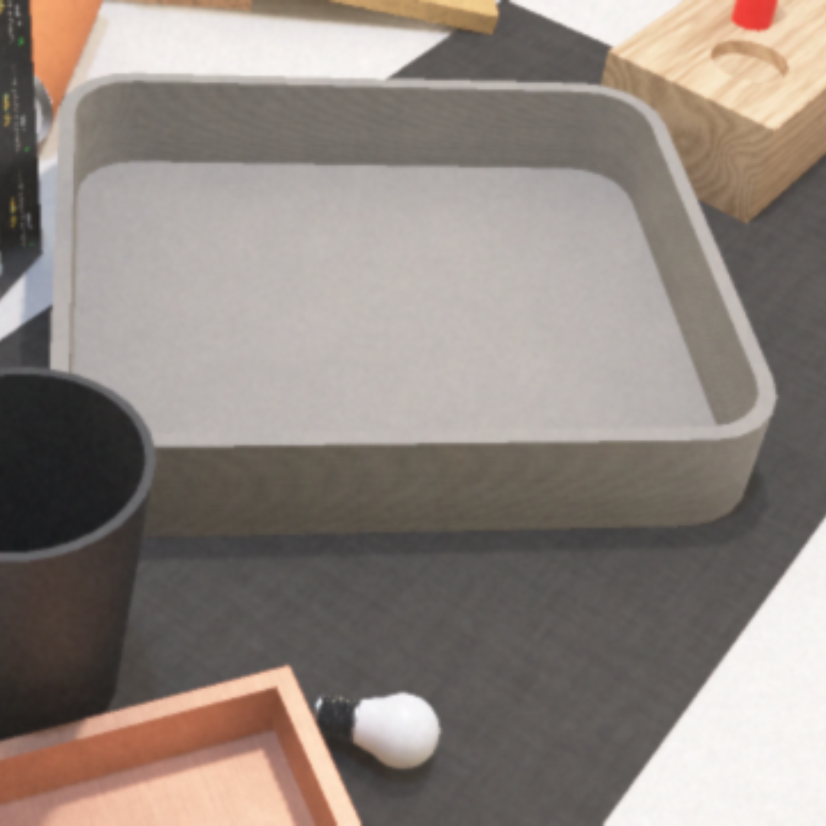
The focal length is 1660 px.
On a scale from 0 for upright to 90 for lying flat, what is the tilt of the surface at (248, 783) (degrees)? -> 90
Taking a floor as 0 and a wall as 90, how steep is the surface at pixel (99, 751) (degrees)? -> 90
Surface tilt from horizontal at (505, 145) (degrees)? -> 90
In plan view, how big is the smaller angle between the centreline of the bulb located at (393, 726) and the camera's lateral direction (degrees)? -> 11
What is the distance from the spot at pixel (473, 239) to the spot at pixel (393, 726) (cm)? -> 29.4
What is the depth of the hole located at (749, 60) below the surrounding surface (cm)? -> 0.8
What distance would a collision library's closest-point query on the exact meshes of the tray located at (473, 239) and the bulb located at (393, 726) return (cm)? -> 8.5
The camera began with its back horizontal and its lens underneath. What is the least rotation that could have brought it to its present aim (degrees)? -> 47
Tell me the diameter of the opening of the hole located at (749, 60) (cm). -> 3.9
